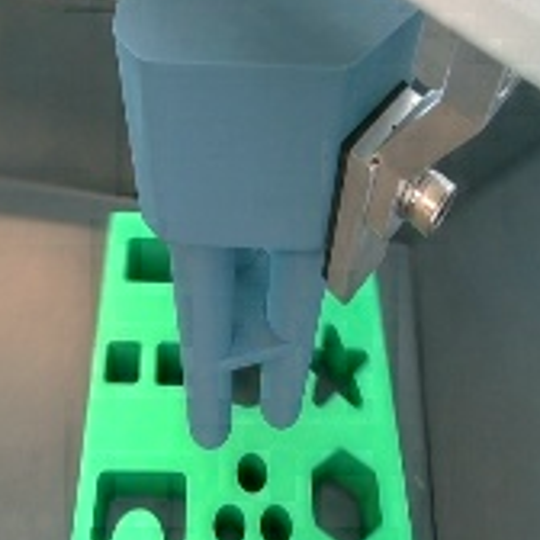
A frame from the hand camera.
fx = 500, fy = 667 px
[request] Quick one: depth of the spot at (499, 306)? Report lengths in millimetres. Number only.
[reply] 428
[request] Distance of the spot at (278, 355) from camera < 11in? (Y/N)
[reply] Y
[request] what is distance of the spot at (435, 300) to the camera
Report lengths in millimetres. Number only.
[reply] 476
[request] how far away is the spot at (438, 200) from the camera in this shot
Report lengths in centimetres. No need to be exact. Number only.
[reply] 12
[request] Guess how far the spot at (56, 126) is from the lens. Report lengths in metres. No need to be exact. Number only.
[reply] 0.47
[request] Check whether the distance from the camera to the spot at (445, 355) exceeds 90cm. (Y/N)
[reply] N
